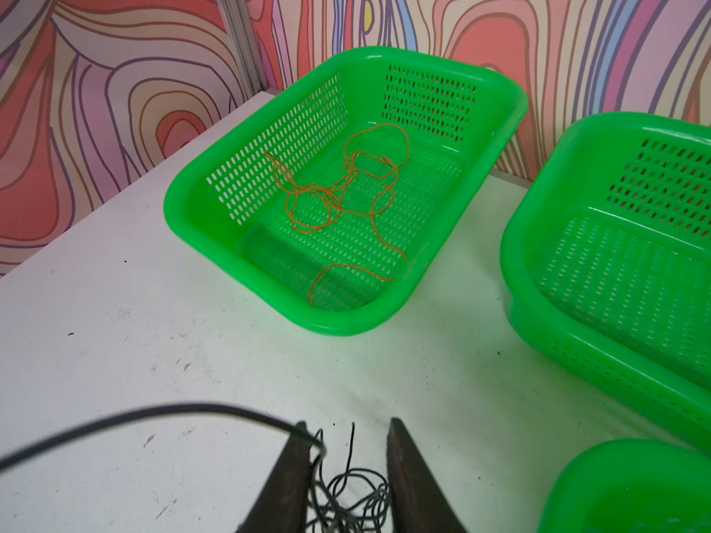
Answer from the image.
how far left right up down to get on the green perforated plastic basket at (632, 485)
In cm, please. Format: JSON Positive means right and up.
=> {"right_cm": 14.7, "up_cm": -7.3}
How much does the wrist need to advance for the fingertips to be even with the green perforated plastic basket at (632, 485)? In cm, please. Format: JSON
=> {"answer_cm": 2.4}
